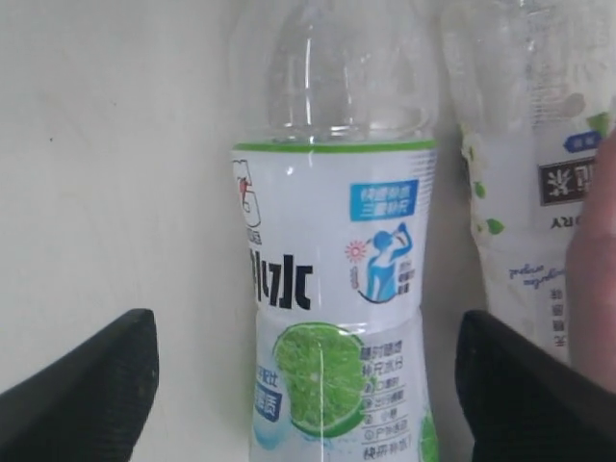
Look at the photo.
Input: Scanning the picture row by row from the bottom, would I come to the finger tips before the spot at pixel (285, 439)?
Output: No.
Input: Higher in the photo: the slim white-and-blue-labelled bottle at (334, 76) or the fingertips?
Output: The slim white-and-blue-labelled bottle at (334, 76).
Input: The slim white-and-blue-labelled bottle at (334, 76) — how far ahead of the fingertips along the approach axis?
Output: Roughly 42 mm.
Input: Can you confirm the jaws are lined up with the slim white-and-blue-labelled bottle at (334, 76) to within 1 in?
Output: No
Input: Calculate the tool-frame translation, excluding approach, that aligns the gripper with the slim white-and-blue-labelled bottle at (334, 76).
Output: Right by 7 mm, up by 63 mm.
